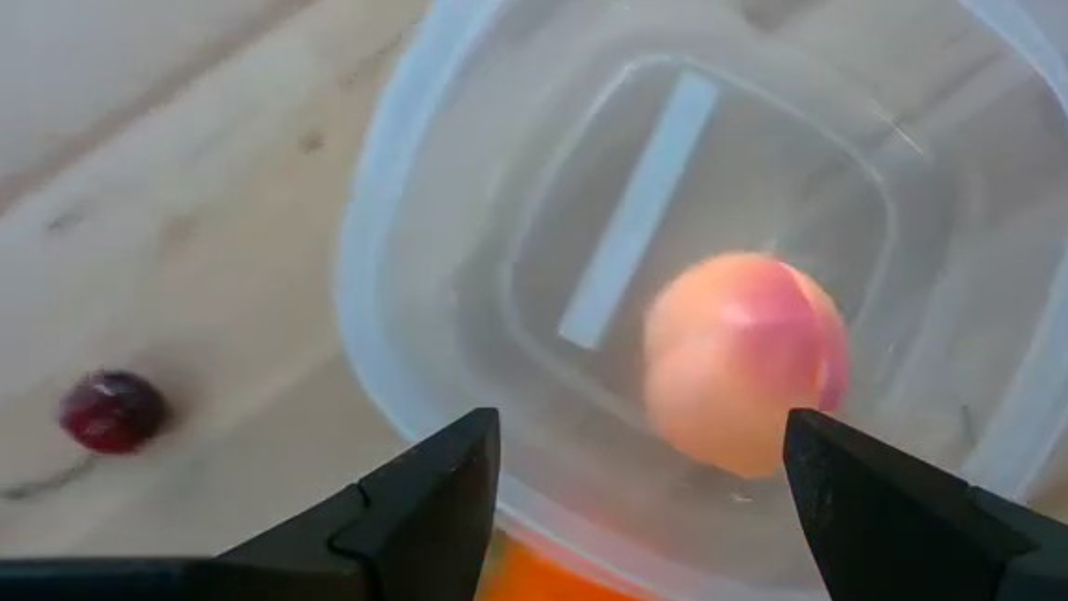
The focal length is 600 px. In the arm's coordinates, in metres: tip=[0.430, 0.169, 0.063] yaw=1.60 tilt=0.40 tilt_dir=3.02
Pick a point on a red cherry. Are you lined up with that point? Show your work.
Red cherry: at (114, 412)
Where the gripper would land: (620, 408)
Offset right in the image ≈ -0.137 m
Offset up in the image ≈ 0.002 m
Image right, in the arm's axes = (cos(yaw), sin(yaw)) = (cos(1.60), sin(1.60)) = (-0.029, 1.000)
Image up, in the arm's axes = (-sin(yaw), cos(yaw)) = (-1.000, -0.029)
Move = offset right * image right + offset up * image up = -0.137 * (-0.029, 1.000) + 0.002 * (-1.000, -0.029) = (0.002, -0.137) m
Target = tip + move = (0.430, 0.169) + (0.002, -0.137) = (0.432, 0.032) m
Length of the move = sqrt(0.002^2 + (-0.137)^2) = 0.137 m
Lined up (within 0.02 m)? 0.137 >= 0.02, so no
